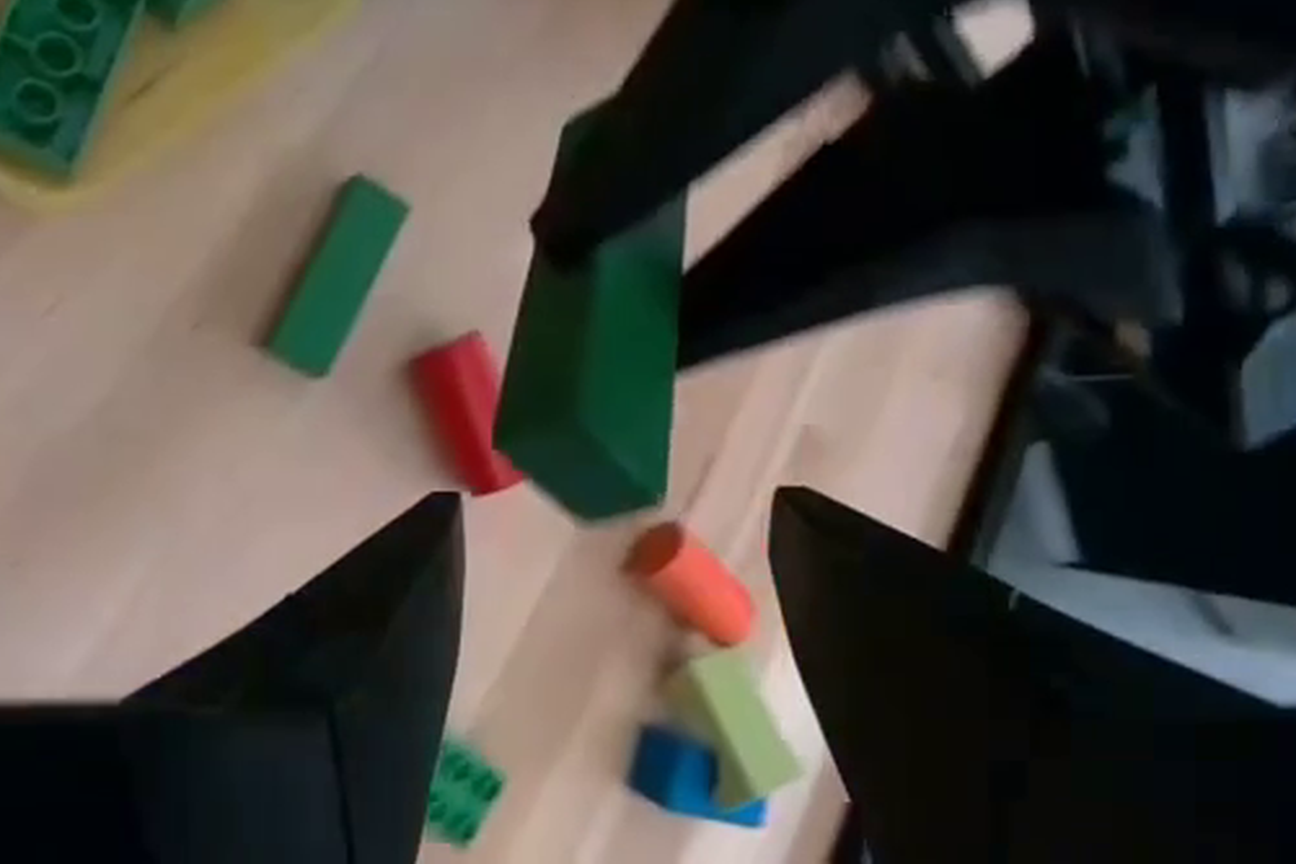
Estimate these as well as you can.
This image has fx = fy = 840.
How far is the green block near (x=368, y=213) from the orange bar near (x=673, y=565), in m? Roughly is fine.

0.20

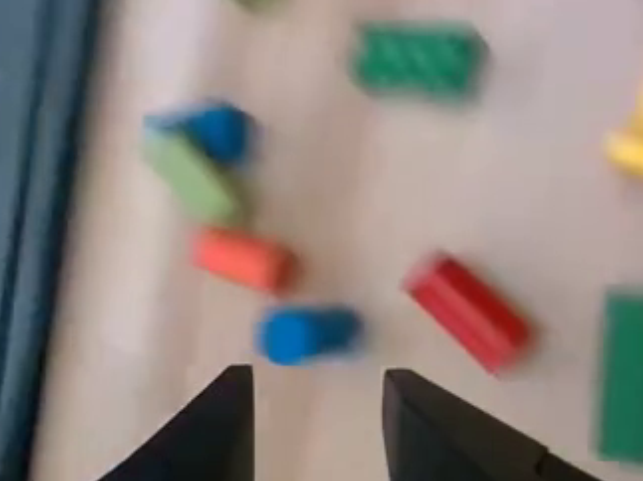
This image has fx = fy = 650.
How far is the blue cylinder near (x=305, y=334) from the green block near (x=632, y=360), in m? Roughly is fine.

0.14

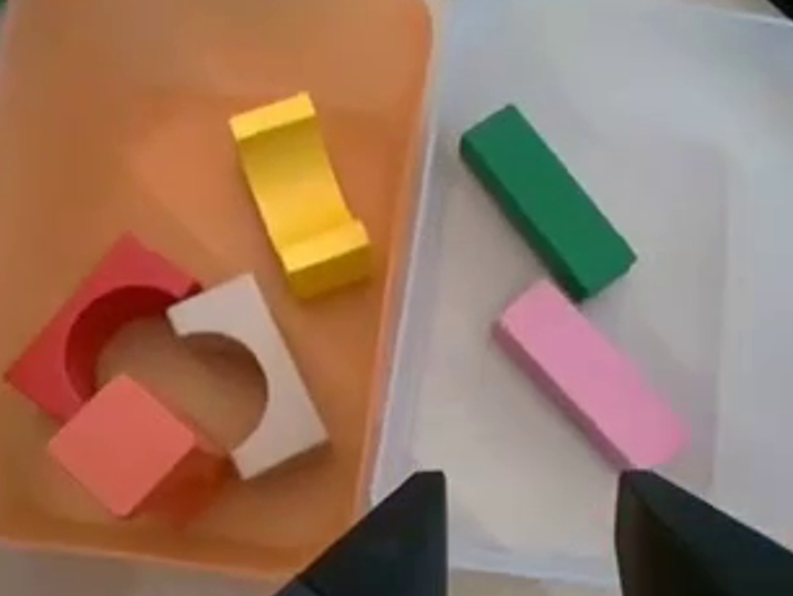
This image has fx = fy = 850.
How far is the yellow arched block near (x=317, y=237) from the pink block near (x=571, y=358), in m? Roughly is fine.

0.10

